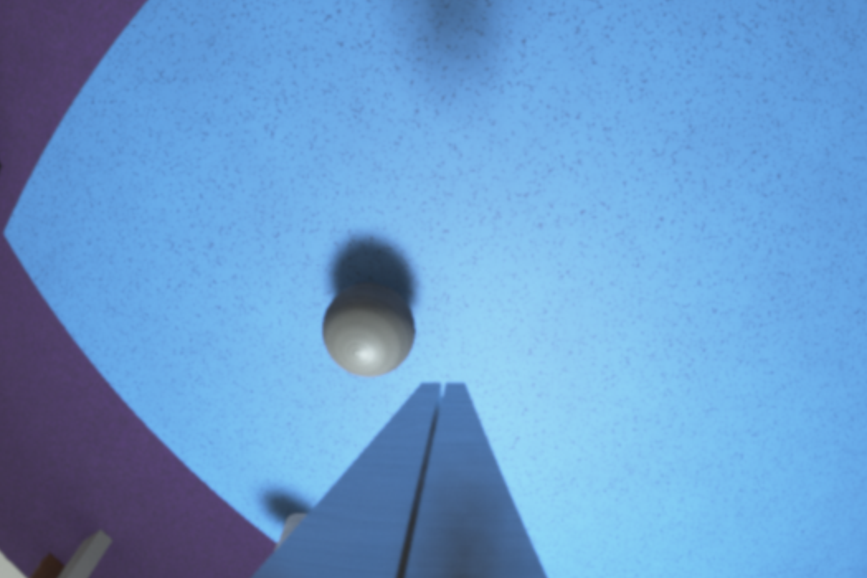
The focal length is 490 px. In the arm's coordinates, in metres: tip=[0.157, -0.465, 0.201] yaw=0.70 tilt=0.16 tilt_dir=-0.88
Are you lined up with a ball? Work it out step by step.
Ball: pixel (369, 329)
Spot straight below the gripper: (464, 256)
Error right in the picture ≈ -0.036 m
Error up in the picture ≈ -0.016 m
Picture right, in the arm's axes = (cos(yaw), sin(yaw)) = (cos(0.70), sin(0.70)) = (0.765, 0.644)
Picture up, in the arm's axes = (-sin(yaw), cos(yaw)) = (-0.644, 0.765)
Move = error right · picture right + error up · picture up = -0.036 · (0.765, 0.644) + (-0.016) · (-0.644, 0.765) = (-0.017, -0.035) m
Goal = tip + move = (0.157, -0.465) + (-0.017, -0.035) = (0.140, -0.500) m
Length of the move = √((-0.017)² + (-0.035)²) = 0.039 m
Lined up (within 0.02 m)? 0.039 ≥ 0.02, so no
